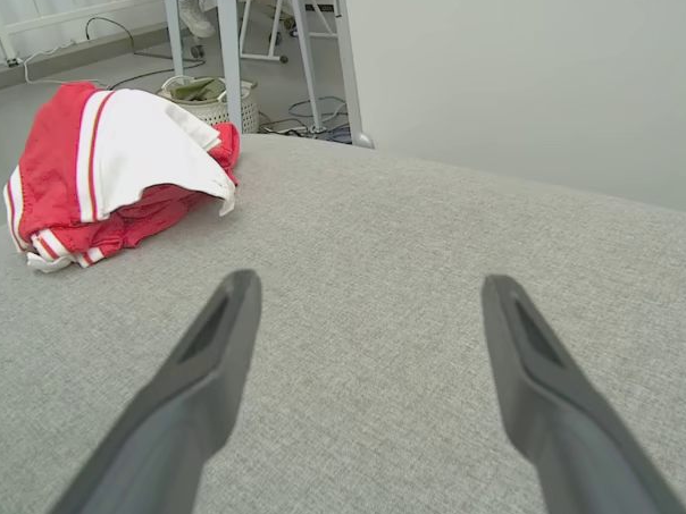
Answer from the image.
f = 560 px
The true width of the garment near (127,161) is 0.115 m.
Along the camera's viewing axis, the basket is 1.663 m out.
